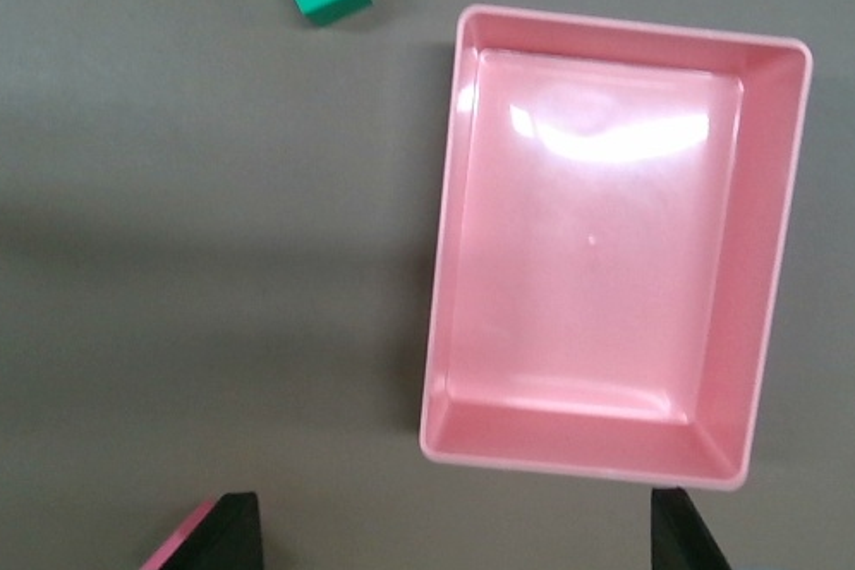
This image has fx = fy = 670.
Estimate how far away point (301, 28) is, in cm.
53.9
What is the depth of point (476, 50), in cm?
52.4
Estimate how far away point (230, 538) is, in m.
0.132
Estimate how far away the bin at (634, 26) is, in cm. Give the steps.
True span ≈ 32.6 cm
Edge pixels: (588, 477), (636, 24)
Span in pixels = sqrt((636 - 588)^2 + (477 - 24)^2) = 456 px
Depth = focal length * true span / span in pixels = 670 * 32.6 / 456 = 47.9 cm
